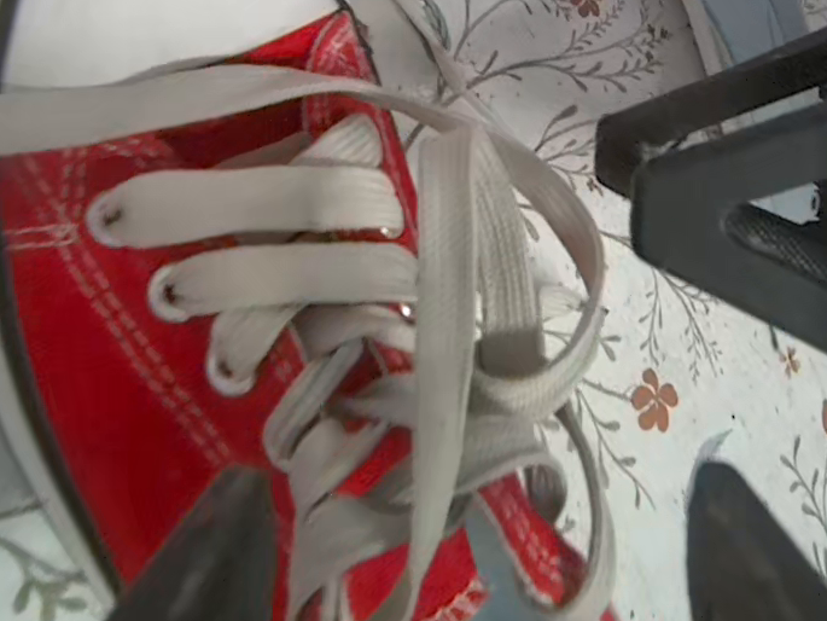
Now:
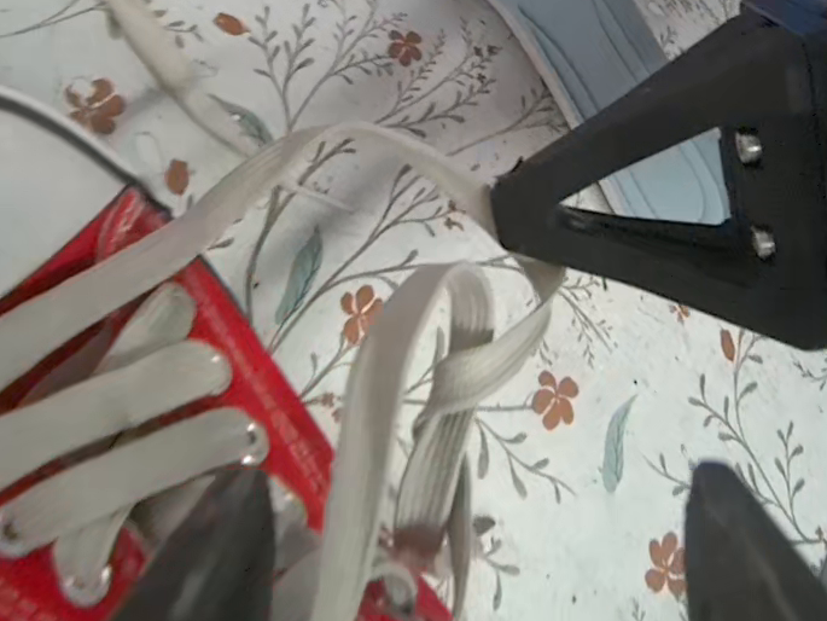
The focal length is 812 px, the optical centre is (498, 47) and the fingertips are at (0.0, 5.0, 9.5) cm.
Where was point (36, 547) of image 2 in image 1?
[194, 316]
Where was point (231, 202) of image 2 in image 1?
[404, 76]
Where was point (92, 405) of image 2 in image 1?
[285, 193]
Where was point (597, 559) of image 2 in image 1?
[661, 583]
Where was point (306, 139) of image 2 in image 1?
[479, 49]
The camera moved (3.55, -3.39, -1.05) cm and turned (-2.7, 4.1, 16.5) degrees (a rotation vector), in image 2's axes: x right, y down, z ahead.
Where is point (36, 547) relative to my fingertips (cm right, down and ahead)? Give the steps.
In image 1: (194, 316)
Lens distortion: small
Corrected for the turn = (194, 316) rotated by (2.7, -4.1, -16.5) degrees = (218, 365)
Disparity in x = 218 - 36 = 182 px
Pixels from centre = 218 - 498 = -280 px
Depth = (focal length * move right - pixels from centre * move ahead) / disparity = (812 * 3.55 - (-280) * (-1.05)) / 182 = (2882.6 - 294) / 182 = 2588.6 / 182 = 14.2 cm
Right of the camera: about -8.0 cm
Down from the camera: about 8.2 cm
From the fingertips = (right, down, depth) - fingertips = (-8.0, 8.2, 14.2) - (0.0, 5.0, 9.5) = (-8.0, 3.2, 4.7) cm
Would closing now pinch that exact spot? no
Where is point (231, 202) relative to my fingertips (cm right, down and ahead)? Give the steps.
In image 1: (404, 76)
Lens distortion: small
Corrected for the turn = (404, 76) rotated by (2.7, -4.1, -16.5) degrees = (352, 72)
Disparity in y = 72 - 202 = -130 px
Pixels from centre = 72 - 47 = 25 px
Depth = (focal length * move down - pixels from centre * move ahead) / disparity = (812 * (-3.39) - 25 * (-1.05)) / (-130) = (-2752.68 - (-26.25)) / (-130) = -2726.43 / (-130) = 21.0 cm
Right of the camera: about -6.8 cm
Down from the camera: about 3.7 cm
From the fingertips = (right, down, depth) - fingertips = (-6.8, 3.7, 21.0) - (0.0, 5.0, 9.5) = (-6.8, -1.3, 11.5) cm
Would closing now pinch that exact spot? no
